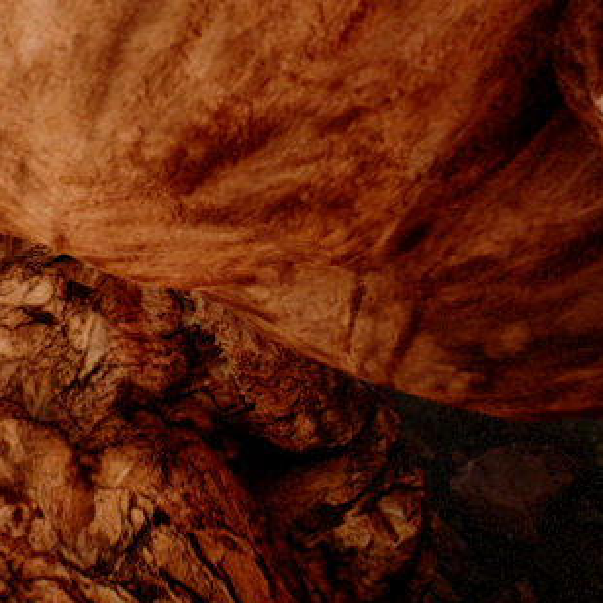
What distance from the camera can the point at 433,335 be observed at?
8.53 meters

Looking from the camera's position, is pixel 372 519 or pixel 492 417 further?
pixel 492 417

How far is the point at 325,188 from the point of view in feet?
20.3

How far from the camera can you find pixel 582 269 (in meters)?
7.32

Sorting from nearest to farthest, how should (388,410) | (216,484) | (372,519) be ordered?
(216,484) → (372,519) → (388,410)

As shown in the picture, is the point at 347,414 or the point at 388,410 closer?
the point at 347,414

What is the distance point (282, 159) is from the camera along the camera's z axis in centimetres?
571

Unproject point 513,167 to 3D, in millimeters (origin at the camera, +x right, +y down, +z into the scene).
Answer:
(2014, -1337, 6295)

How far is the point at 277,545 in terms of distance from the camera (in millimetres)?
13875

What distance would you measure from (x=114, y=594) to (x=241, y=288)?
6.54 meters

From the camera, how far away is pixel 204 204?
238 inches

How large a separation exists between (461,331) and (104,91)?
5.41m

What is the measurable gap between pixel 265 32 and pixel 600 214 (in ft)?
13.5

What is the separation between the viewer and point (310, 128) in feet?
17.8

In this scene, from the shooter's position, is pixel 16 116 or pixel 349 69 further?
pixel 16 116

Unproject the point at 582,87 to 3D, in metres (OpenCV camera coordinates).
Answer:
(2.12, -1.67, 4.94)

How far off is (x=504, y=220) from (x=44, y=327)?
10199 mm

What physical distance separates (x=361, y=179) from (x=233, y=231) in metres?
1.45

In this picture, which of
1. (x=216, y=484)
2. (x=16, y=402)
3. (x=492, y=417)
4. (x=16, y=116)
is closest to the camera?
(x=16, y=116)

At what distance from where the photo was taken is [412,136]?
576 cm

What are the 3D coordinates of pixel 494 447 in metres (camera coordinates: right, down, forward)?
(7.92, 5.80, 30.30)

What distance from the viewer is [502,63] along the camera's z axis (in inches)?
210

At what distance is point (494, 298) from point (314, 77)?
3917 millimetres
